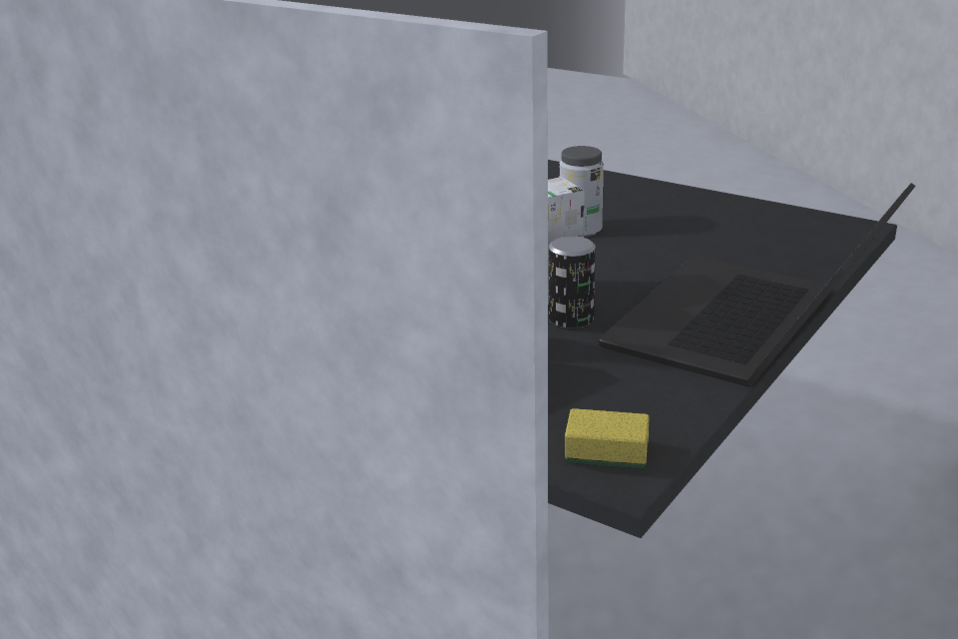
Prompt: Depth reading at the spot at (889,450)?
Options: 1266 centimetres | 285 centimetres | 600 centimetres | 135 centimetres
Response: 285 centimetres

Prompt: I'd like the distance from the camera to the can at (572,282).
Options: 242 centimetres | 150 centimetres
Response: 150 centimetres

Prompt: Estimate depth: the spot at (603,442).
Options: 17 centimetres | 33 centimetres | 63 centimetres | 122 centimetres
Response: 122 centimetres

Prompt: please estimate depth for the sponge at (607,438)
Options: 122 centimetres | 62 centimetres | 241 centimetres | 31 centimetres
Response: 122 centimetres

